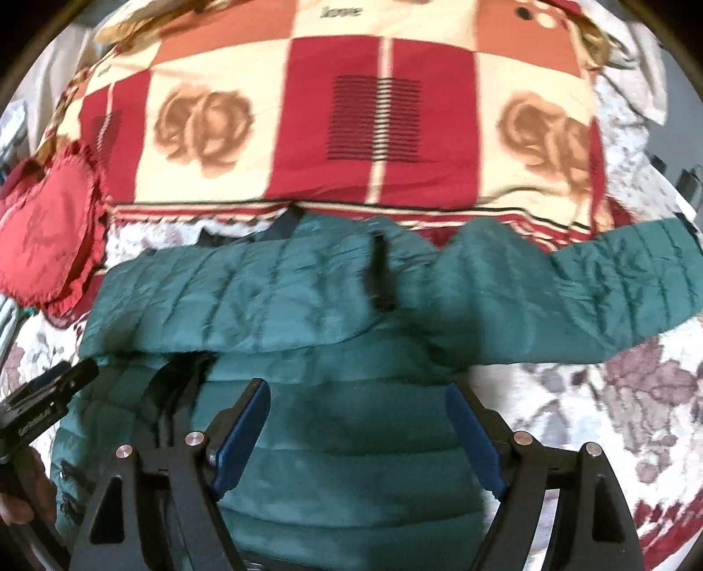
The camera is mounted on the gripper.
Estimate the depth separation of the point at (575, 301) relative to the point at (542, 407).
0.047 metres
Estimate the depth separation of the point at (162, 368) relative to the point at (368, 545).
0.076 metres
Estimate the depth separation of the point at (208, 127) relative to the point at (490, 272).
0.083 metres
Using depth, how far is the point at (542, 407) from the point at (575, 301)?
0.133 metres
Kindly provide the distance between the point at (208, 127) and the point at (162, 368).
0.341 metres
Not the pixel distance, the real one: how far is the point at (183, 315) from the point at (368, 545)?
0.227 metres
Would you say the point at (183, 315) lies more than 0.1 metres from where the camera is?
yes
